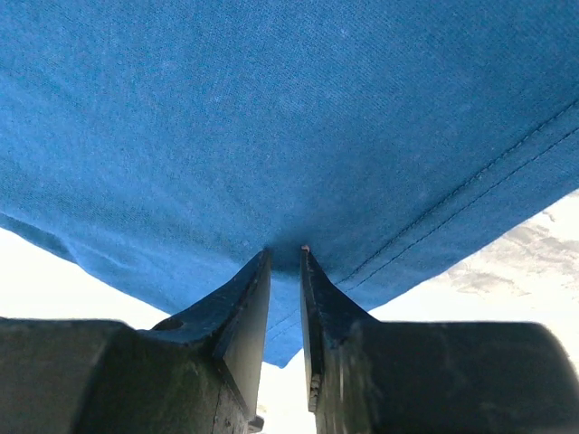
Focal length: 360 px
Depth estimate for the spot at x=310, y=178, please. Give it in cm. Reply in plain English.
Along the camera's viewing axis, the spot at x=310, y=178 is 12.0 cm out.
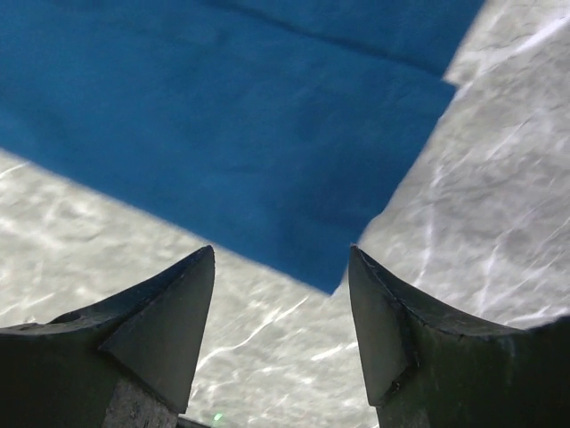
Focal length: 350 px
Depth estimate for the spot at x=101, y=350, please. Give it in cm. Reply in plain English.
Along the camera's viewing axis, the spot at x=101, y=350 is 6.3 cm out.
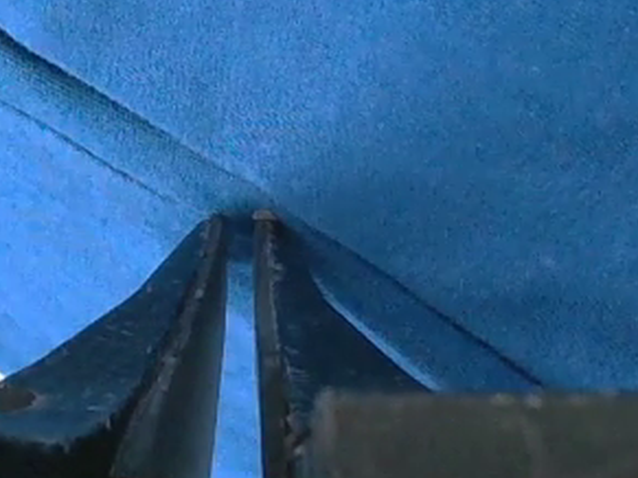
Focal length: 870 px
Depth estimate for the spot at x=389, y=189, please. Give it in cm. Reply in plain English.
Along the camera's viewing axis, the spot at x=389, y=189 is 13.1 cm out.
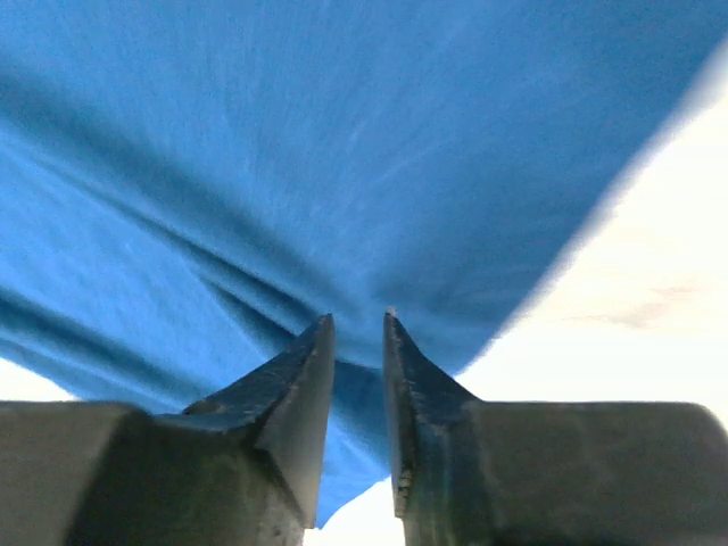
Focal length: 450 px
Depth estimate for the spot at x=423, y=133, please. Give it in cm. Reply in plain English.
Along the camera's viewing axis, the spot at x=423, y=133 is 13.1 cm out.
